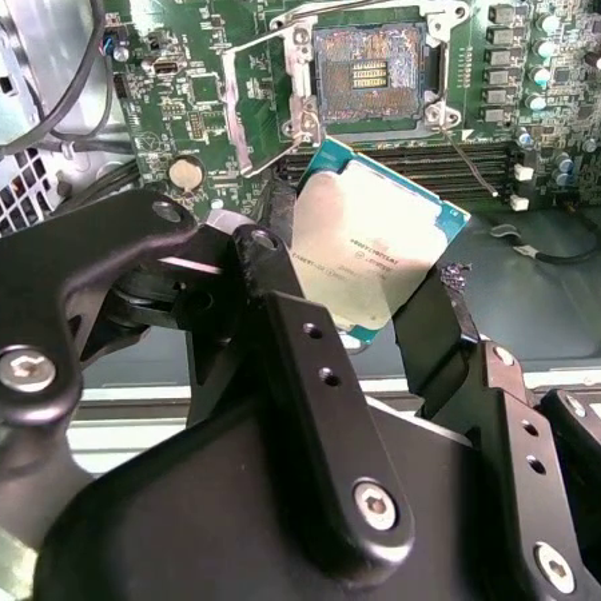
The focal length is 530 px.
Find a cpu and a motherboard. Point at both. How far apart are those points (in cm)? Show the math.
Cpu: pixel (366, 257), depth ~ 14.6 cm
Motherboard: pixel (562, 66), depth ~ 28.4 cm
Difference across the image ~ 16.1 cm
Depth difference = 28.4 - 14.6 = 13.8 cm
Total distance = sqrt(difference across the image**2 + depth difference**2) = sqrt(16.1**2 + 13.8**2) = 21.2 cm
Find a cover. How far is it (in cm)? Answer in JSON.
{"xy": [247, 100], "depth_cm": 30.0}
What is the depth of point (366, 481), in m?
0.065
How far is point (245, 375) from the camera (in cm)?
9.1
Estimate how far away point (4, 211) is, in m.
0.292
